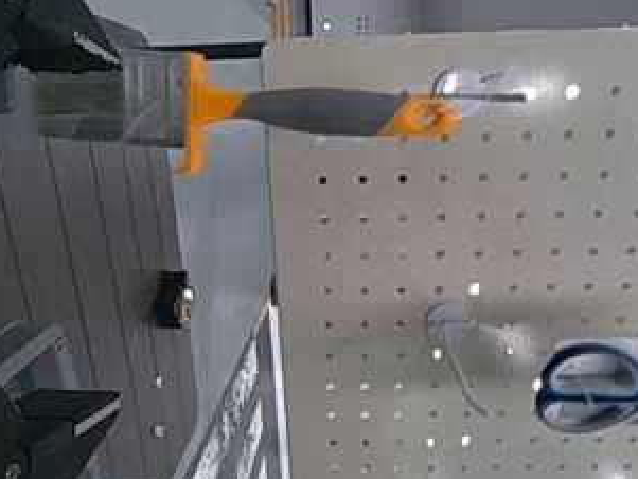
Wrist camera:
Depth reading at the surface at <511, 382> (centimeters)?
37.5
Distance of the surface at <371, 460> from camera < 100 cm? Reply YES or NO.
YES
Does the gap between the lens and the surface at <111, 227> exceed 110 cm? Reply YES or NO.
NO
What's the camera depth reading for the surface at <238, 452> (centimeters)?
337.8
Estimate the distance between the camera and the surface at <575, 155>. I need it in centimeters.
31.8
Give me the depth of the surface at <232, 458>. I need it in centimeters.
323.8
